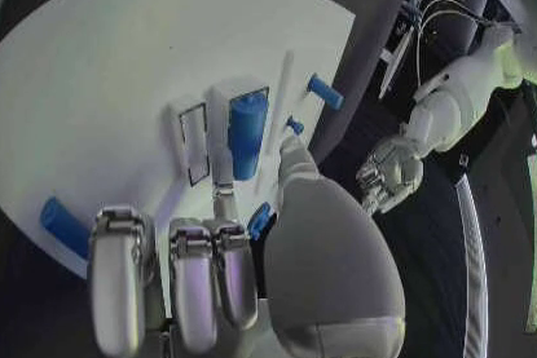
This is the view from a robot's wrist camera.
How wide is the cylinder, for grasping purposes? 1.0 inches
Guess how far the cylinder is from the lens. 4.9 inches
